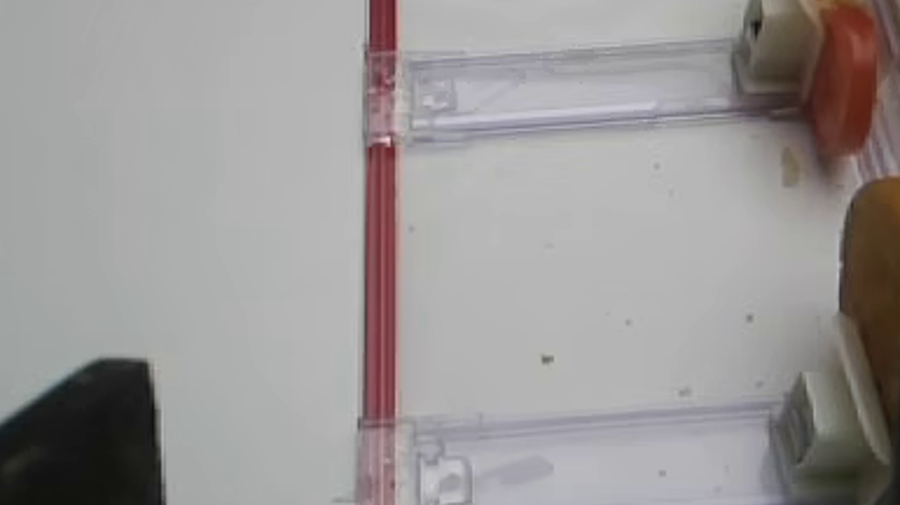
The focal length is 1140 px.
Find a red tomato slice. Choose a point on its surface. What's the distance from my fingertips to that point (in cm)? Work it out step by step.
Where the fingertips would meet: pixel (529, 432), depth ≈ 12.1 cm
Red tomato slice: pixel (840, 99), depth ≈ 34.8 cm
Ahead = object depth − fingertip depth = 34.8 − 12.1 = 22.7 cm
Right of the fingertips ≈ 9.6 cm
Down from the fingertips ≈ -4.9 cm
Straight-line distance = √(ahead² + right² + down²) = √(22.7² + 9.6² + (-4.9)²) = 25.1 cm
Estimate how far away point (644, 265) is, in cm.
36.9
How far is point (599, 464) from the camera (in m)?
0.334
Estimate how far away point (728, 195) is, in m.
0.383
